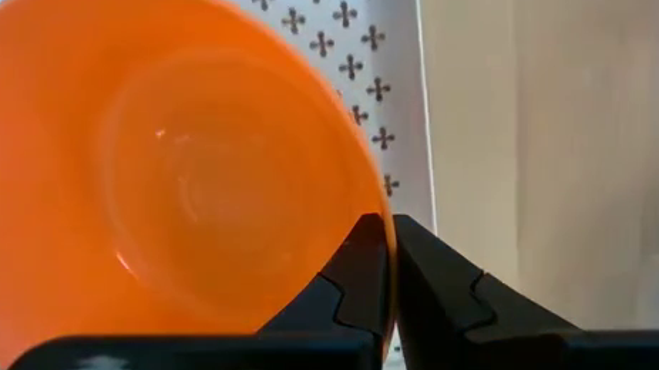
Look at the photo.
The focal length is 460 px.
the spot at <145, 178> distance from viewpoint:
15 cm.
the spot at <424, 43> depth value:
14 cm.
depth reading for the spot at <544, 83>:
14 cm.
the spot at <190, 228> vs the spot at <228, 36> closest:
The spot at <228, 36>.
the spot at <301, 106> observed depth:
13 cm.
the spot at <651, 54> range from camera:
14 cm.
